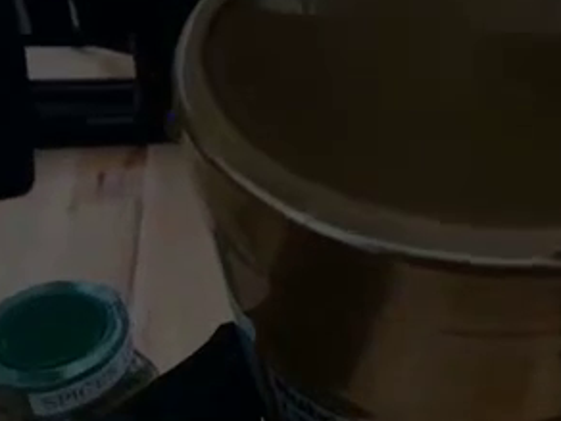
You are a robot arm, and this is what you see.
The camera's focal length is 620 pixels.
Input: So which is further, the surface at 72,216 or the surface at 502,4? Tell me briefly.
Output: The surface at 72,216, it's more distant.
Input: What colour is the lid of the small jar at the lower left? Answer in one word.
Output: Green
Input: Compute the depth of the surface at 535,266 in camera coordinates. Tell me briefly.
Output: The camera is 1.7 inches from the surface at 535,266.
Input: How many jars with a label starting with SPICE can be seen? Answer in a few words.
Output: Just one
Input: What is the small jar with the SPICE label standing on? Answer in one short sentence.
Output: The small jar is on a light wooden surface.
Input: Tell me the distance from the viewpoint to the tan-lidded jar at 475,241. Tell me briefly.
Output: Depth: 1.8 inches.
